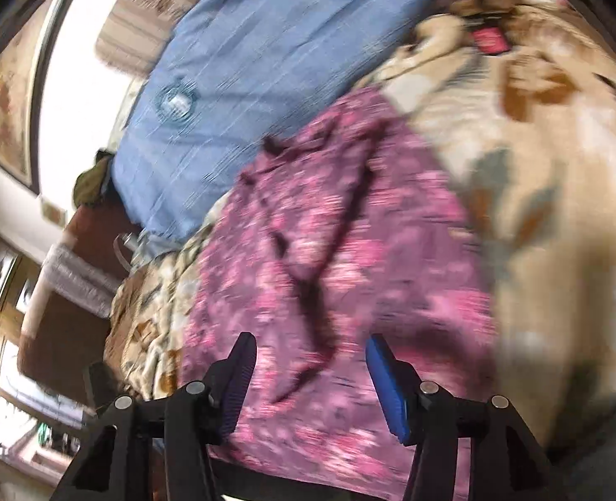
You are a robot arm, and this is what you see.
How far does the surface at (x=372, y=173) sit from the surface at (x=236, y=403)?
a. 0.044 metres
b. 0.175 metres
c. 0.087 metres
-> b. 0.175 metres
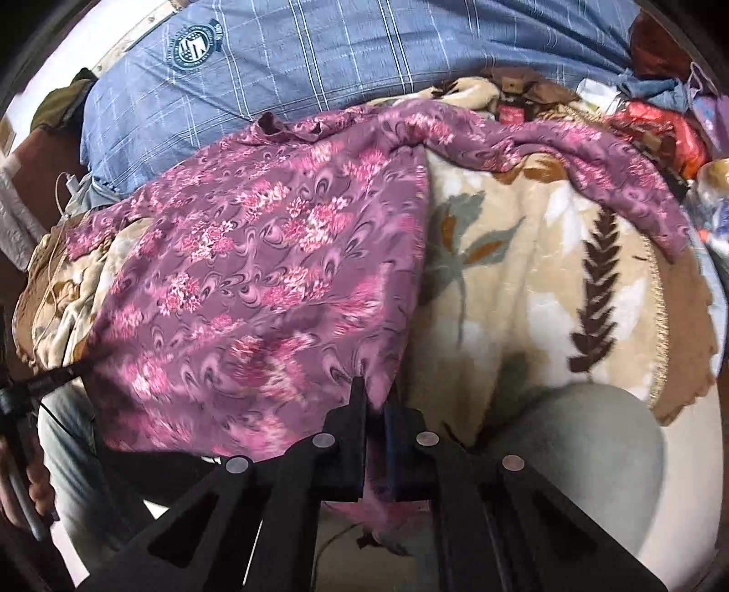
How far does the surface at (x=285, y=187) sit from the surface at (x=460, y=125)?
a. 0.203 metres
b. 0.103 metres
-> a. 0.203 metres
